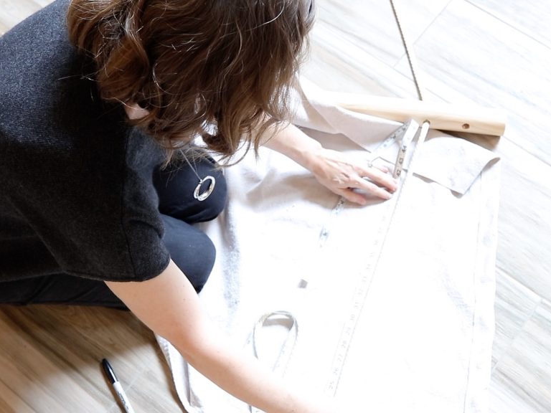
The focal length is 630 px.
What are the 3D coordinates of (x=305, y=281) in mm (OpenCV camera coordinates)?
(56, 137, 1161)

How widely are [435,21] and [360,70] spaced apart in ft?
0.67

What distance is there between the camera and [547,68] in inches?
52.4

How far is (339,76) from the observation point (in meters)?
1.35

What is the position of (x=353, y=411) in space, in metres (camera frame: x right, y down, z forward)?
(0.13, 0.34, 1.05)

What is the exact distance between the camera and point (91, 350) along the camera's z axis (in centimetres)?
117

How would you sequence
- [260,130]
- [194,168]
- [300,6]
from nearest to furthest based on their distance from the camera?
[300,6]
[260,130]
[194,168]

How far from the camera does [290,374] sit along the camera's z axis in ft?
3.59

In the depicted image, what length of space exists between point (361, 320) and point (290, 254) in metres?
0.18

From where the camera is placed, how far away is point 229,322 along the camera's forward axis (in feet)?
3.76

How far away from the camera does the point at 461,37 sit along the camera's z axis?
4.48 feet

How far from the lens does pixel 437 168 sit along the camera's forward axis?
4.05 feet

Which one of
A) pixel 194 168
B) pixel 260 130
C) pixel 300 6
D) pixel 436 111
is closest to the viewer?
pixel 300 6

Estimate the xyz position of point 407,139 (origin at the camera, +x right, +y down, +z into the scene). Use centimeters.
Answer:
(26, -13, 123)

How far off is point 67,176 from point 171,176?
0.42m

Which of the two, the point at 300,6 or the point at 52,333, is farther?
the point at 52,333

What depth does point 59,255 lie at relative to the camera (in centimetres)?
72

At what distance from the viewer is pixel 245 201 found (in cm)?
122

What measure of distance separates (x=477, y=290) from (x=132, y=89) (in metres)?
0.78

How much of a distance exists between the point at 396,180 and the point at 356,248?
161mm

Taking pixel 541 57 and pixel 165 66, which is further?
pixel 541 57

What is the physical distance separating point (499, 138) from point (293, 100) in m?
0.45

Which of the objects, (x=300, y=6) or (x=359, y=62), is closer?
(x=300, y=6)
